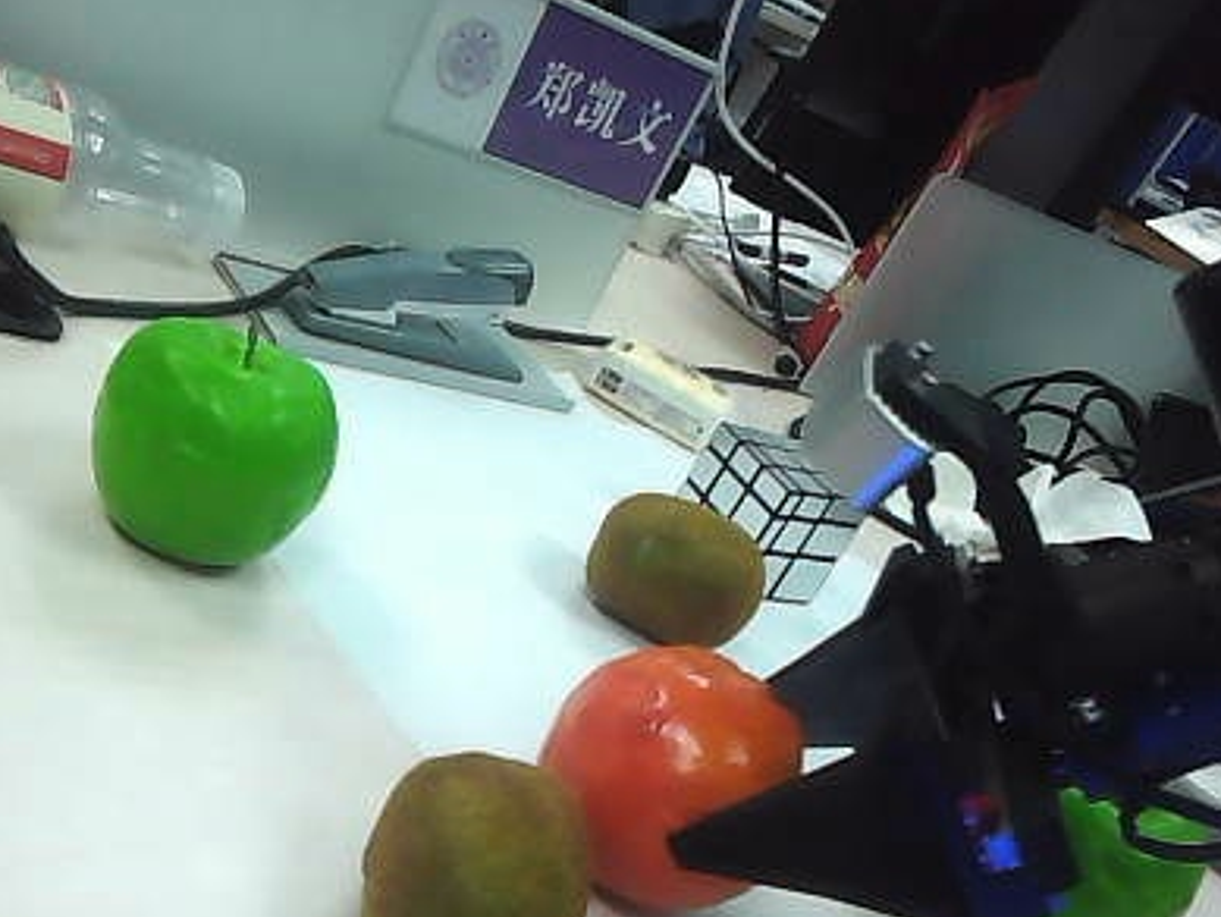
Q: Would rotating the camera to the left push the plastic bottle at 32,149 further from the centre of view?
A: no
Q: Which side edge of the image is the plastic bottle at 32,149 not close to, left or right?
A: right
